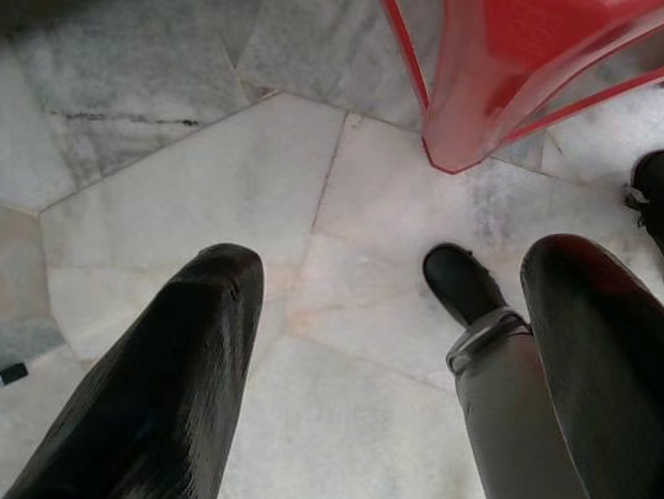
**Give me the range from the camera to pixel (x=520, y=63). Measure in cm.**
20.7 cm

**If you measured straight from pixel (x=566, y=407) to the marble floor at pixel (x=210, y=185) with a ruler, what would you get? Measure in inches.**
24.7 in

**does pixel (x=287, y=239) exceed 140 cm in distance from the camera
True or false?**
False

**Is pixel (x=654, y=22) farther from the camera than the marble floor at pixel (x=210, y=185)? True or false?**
False

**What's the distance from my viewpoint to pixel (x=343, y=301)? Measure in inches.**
25.9 in

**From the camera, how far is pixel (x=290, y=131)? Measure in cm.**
63.9 cm

